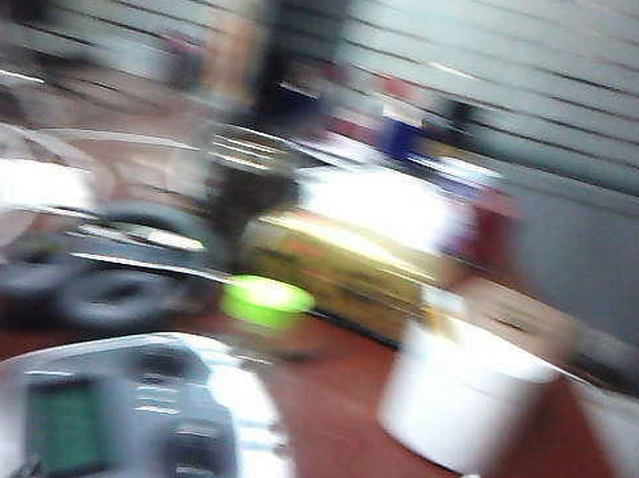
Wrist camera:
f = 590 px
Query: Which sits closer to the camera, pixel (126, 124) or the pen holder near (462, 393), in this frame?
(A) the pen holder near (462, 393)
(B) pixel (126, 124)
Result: A
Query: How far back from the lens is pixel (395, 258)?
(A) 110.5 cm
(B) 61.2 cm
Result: B
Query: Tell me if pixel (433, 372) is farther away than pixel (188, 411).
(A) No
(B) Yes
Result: B
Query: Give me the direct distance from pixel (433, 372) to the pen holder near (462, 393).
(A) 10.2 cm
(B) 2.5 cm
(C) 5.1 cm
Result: B
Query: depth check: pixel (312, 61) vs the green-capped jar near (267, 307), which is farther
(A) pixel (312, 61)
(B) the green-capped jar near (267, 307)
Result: A
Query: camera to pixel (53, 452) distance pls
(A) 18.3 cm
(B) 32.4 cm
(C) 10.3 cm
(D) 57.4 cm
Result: B
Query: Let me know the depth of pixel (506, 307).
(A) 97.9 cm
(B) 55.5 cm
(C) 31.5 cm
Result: B
